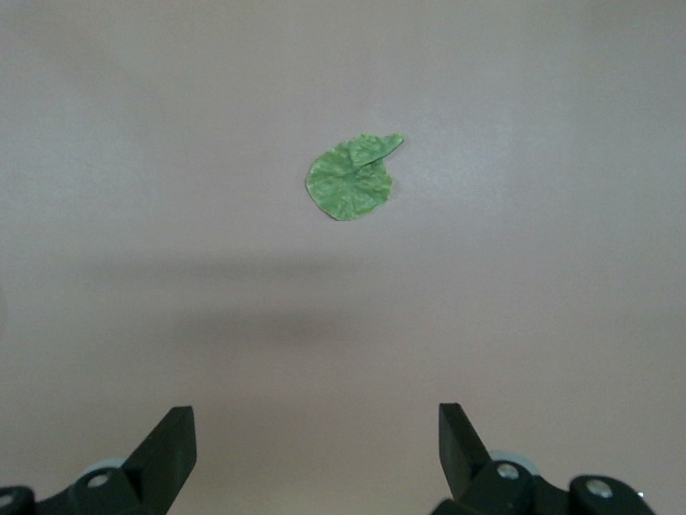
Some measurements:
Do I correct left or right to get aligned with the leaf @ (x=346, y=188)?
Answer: Right
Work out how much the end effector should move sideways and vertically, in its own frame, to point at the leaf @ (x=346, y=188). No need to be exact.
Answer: Right 16 millimetres, up 110 millimetres
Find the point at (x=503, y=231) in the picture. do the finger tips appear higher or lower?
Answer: Lower
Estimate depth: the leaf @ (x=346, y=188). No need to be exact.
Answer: Roughly 584 millimetres
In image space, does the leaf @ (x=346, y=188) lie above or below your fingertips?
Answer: Above
